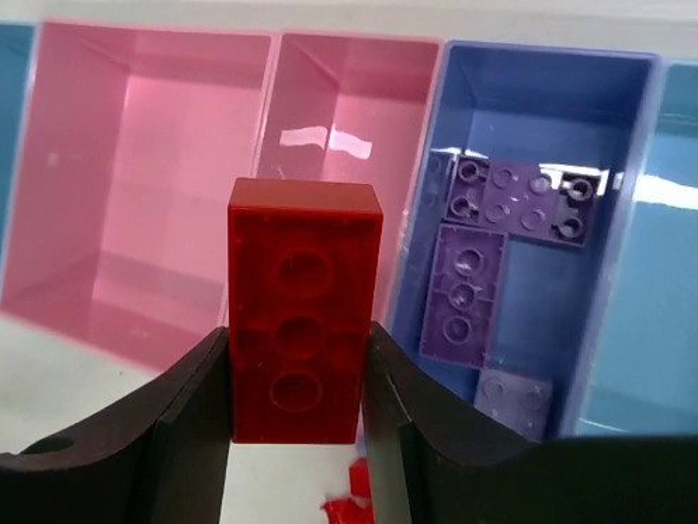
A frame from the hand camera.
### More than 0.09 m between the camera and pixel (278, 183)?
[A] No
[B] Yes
B

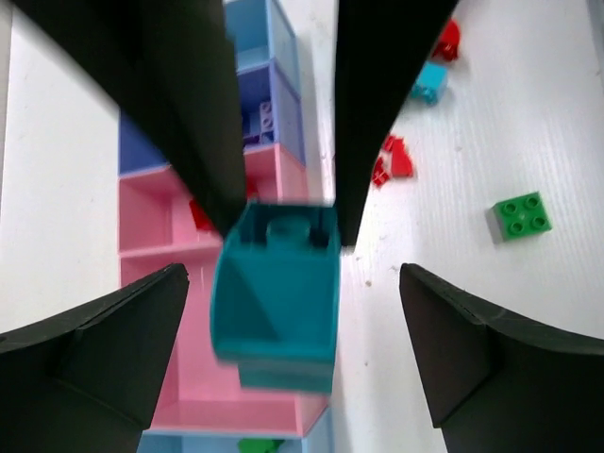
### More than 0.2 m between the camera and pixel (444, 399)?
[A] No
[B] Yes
A

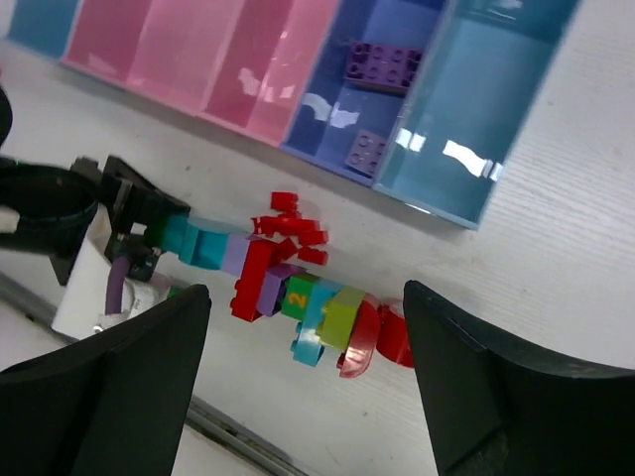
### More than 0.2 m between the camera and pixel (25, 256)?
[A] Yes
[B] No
A

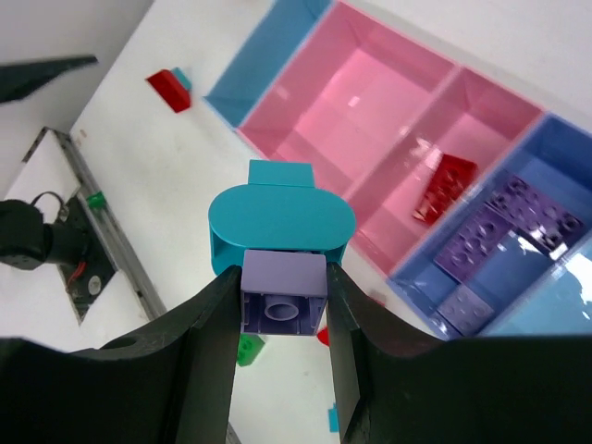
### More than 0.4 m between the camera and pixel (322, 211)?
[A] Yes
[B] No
B

